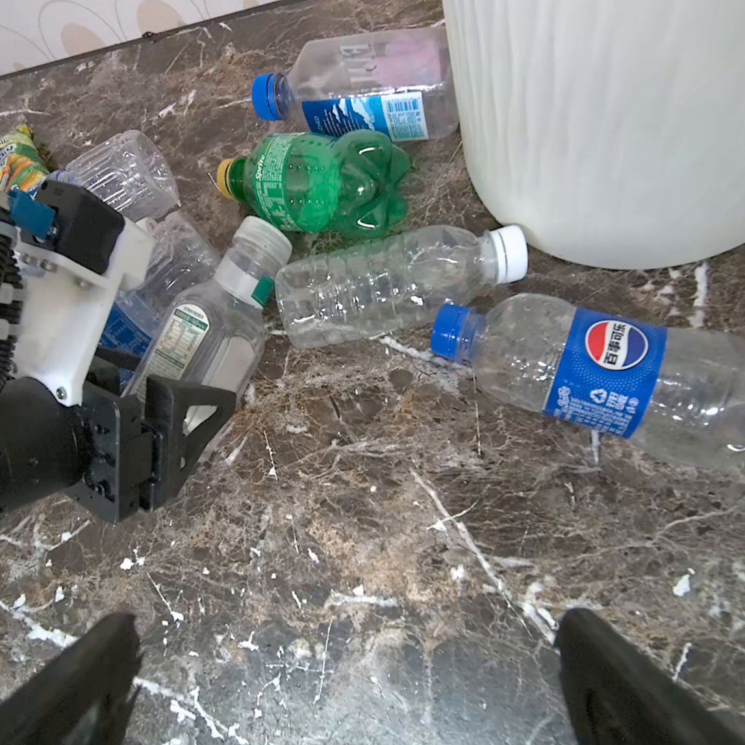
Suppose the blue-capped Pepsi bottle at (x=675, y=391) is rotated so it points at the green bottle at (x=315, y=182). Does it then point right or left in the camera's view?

left

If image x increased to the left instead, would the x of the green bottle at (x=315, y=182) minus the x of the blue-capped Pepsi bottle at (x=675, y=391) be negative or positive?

positive

